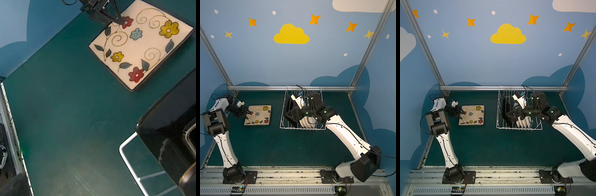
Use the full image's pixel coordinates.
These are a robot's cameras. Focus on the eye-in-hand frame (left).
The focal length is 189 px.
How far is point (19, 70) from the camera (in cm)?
66.0
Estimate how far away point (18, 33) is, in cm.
67.2
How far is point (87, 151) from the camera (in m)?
0.426
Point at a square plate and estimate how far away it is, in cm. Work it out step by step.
Location: (141, 43)
Edges: (110, 70), (166, 13)
Apparent size = sqrt((166 - 110)^2 + (70 - 13)^2) = 80 px
Physical size ≈ 21.0 cm
Depth = focal length * physical size / apparent size = 189 * 21.0 / 80 = 49.6 cm
